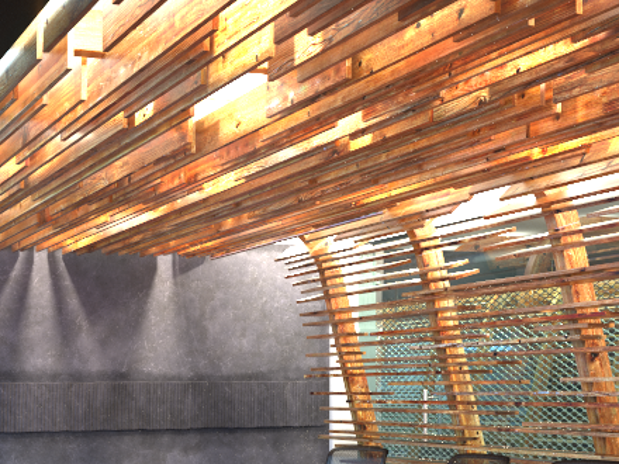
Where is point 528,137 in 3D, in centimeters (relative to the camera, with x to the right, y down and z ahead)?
(114, -50, 653)

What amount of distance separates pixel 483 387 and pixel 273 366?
251 cm

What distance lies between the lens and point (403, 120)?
6052mm

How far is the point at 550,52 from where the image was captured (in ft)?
16.4

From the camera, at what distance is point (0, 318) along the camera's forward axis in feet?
37.3

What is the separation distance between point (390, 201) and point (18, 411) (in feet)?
14.8

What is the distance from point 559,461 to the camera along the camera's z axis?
786 cm

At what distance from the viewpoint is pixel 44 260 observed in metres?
11.6

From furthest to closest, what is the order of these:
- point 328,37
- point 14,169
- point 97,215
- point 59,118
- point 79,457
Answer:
point 79,457 → point 97,215 → point 14,169 → point 59,118 → point 328,37

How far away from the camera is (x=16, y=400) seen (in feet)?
37.2

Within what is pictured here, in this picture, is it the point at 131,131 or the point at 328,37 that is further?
the point at 131,131

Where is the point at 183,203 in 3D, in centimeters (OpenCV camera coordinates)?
(-89, -20, 869)

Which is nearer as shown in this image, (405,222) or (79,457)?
(405,222)

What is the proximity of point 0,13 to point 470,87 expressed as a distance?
2.10 metres

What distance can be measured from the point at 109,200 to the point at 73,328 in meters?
3.54

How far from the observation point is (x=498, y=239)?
1075cm

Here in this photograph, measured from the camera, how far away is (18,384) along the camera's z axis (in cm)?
1137

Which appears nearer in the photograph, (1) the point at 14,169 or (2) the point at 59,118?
(2) the point at 59,118

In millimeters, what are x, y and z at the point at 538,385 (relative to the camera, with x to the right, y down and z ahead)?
(1786, 1185, 10128)

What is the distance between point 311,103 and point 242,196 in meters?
2.85

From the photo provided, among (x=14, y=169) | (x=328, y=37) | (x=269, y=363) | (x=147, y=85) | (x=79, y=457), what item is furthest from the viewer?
(x=269, y=363)

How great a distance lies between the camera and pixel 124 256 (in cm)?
1197

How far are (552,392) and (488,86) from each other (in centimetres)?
332
